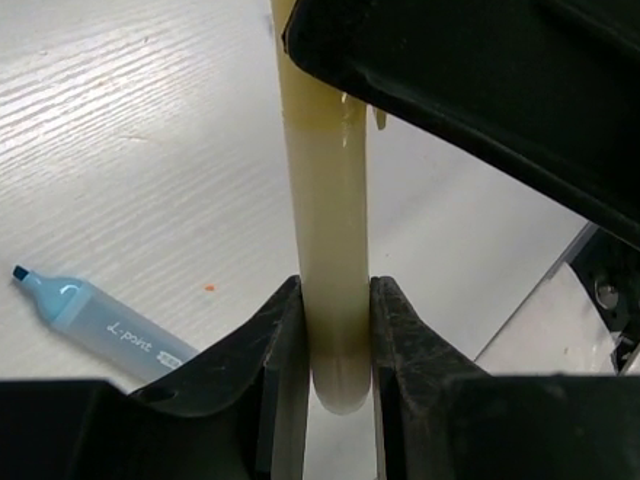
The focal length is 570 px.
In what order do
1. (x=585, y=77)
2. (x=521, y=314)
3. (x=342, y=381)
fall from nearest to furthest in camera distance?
(x=585, y=77)
(x=342, y=381)
(x=521, y=314)

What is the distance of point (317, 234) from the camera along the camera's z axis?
11.1 centimetres

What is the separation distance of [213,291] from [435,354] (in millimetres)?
220

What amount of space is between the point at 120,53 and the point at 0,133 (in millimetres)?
72

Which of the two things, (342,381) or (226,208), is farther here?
(226,208)

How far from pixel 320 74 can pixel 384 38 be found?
0.011 meters

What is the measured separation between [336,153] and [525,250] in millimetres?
359

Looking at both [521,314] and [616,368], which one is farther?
[616,368]

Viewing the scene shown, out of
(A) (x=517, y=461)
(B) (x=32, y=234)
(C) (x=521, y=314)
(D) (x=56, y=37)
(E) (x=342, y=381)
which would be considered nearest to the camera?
(A) (x=517, y=461)

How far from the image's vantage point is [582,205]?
0.088 meters

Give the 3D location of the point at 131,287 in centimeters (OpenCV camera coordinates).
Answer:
(-8.9, 2.2, 27.9)

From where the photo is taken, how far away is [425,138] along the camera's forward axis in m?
0.394

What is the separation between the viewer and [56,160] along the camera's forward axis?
0.273m

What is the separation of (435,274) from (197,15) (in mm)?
216

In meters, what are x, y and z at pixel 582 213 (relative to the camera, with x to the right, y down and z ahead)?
(0.043, -0.004, 0.089)

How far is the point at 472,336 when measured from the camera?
381 mm

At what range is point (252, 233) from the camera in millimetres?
315

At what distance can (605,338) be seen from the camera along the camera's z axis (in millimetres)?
454

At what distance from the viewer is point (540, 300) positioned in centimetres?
42.2

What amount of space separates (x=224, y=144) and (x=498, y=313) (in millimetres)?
222

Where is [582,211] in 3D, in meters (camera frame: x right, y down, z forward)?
(0.043, -0.005, 0.089)

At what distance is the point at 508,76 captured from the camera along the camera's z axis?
3.15 inches

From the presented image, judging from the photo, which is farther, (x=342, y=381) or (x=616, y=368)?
(x=616, y=368)
